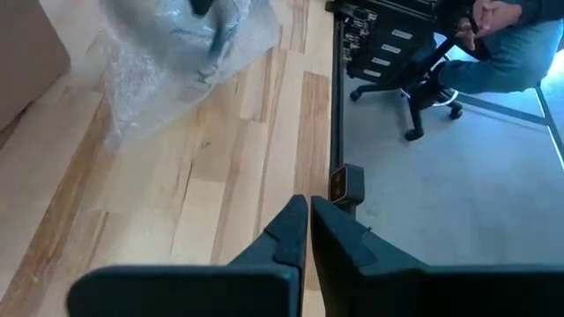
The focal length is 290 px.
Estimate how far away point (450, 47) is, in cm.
128.5
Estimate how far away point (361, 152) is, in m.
1.410
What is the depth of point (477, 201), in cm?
146.0
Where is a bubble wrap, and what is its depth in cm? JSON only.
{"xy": [150, 76], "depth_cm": 39.9}
